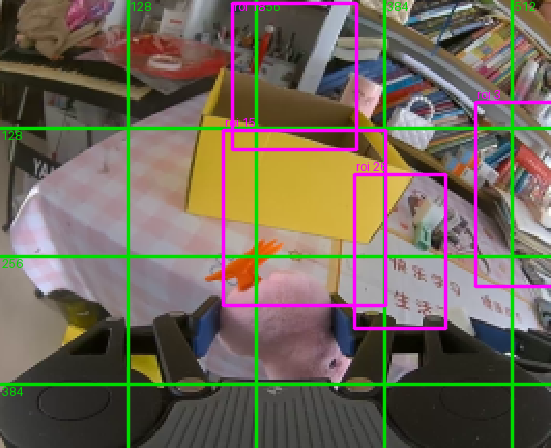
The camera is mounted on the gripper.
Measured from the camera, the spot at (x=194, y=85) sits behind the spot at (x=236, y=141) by 28.7 centimetres.
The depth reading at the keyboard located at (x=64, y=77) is 48.8 centimetres.
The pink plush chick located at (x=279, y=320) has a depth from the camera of 12.1 centimetres.
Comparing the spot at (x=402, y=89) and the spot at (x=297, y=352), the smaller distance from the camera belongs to the spot at (x=297, y=352).
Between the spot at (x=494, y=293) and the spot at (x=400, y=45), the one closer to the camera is the spot at (x=494, y=293).
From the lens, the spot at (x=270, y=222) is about 33.0 centimetres away.
